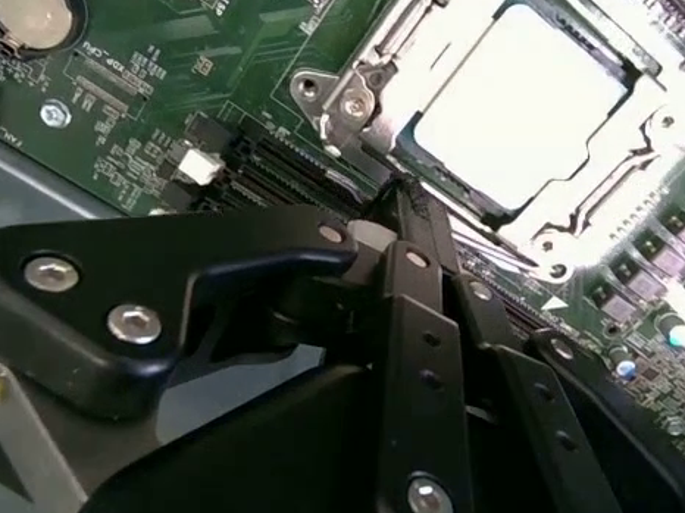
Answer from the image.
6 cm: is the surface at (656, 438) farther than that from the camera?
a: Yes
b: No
a
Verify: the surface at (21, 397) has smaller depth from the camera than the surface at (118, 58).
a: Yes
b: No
a
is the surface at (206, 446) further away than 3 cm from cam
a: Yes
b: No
a
